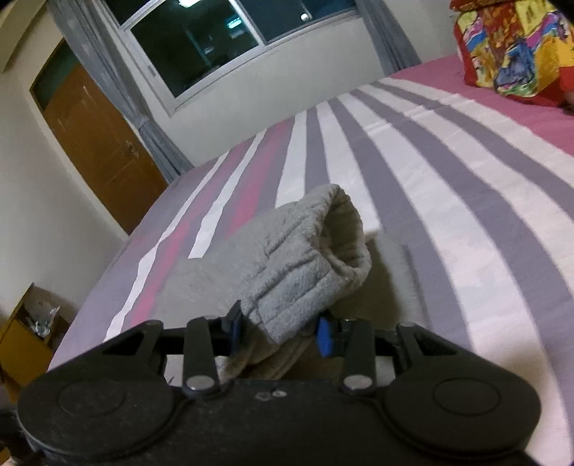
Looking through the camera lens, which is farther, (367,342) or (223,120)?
(223,120)

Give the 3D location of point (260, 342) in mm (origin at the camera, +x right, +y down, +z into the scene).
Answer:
(-11, 46, 122)

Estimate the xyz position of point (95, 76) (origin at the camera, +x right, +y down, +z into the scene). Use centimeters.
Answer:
(-149.7, -135.2, 137.1)

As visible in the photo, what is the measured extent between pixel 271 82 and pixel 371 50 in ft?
2.535

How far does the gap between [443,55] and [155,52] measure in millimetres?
2193

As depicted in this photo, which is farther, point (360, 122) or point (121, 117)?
point (121, 117)

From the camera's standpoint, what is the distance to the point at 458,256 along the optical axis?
0.699 feet

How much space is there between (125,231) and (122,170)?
0.709m

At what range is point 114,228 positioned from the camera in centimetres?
240.6

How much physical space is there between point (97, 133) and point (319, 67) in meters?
1.959

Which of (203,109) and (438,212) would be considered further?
(203,109)

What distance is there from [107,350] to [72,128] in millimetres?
2843

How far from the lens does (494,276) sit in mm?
177

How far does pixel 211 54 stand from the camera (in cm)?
154.9

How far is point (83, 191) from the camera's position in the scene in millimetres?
2135

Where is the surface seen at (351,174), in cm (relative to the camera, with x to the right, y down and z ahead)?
(11.3, -12.3, 43.0)

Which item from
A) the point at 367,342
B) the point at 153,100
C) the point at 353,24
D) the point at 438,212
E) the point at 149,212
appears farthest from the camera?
the point at 153,100

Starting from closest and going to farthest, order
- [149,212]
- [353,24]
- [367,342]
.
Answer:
[367,342]
[149,212]
[353,24]

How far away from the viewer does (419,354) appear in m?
0.067

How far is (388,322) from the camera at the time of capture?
0.185 m

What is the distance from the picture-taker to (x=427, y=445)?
3.5 centimetres

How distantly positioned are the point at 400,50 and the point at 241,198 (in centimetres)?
164.3

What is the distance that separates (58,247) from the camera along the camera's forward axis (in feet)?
5.707
